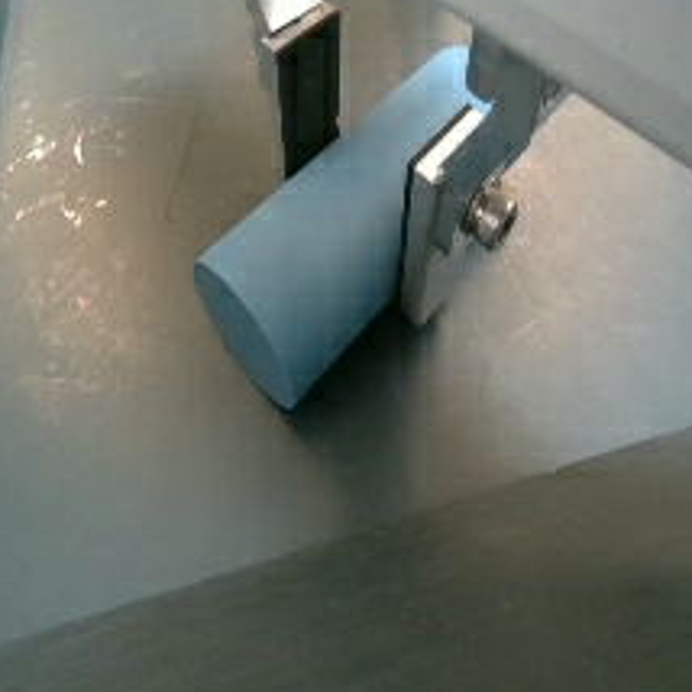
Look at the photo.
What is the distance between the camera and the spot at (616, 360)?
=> ~14.1 centimetres.
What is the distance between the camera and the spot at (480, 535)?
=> ~10.1 centimetres.
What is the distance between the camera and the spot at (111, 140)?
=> ~18.2 centimetres.
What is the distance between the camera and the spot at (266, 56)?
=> ~12.4 centimetres.
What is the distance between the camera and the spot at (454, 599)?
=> ~8.5 centimetres.
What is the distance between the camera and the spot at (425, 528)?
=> ~10.8 centimetres.
